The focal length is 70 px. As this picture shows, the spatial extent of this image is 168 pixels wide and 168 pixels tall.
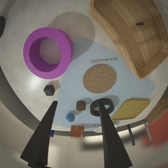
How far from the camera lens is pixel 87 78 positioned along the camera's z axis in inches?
8.28

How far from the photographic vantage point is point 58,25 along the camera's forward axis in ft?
0.42

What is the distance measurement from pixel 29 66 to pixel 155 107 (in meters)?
1.56

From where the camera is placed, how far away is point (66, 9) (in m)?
0.10

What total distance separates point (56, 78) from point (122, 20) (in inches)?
9.43

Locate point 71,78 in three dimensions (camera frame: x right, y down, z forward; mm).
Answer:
(-35, -15, 215)

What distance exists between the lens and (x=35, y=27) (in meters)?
0.12

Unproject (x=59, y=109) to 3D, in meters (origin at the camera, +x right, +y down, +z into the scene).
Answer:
(-0.110, 0.114, 0.309)

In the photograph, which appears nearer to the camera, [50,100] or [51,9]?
[51,9]

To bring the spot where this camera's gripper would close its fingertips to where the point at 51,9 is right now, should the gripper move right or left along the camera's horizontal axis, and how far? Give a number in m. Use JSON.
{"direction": "left", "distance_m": 0.065}

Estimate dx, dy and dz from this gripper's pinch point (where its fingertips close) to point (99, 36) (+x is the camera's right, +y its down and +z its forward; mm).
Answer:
(46, -137, 41)

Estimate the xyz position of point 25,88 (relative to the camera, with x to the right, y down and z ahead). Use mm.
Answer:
(-241, 19, 239)

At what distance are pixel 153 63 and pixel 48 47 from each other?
299 mm

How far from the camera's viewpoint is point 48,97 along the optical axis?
0.26 meters

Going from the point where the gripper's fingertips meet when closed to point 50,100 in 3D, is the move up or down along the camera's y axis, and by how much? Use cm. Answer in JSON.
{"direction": "down", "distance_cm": 3.8}

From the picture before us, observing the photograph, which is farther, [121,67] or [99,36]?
[121,67]

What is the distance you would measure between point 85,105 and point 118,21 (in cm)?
27.8

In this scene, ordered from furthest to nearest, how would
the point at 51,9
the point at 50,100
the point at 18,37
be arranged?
the point at 50,100, the point at 18,37, the point at 51,9

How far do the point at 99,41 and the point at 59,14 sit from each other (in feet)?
0.39

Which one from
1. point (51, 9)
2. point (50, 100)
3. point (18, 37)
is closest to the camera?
point (51, 9)

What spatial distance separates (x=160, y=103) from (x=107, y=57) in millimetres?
1336

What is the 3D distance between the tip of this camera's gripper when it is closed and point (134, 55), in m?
0.20

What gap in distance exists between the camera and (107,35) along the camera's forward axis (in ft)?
0.46

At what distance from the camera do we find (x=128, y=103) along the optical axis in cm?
28.9

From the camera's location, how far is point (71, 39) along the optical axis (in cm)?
15.0

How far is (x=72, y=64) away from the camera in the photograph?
189mm
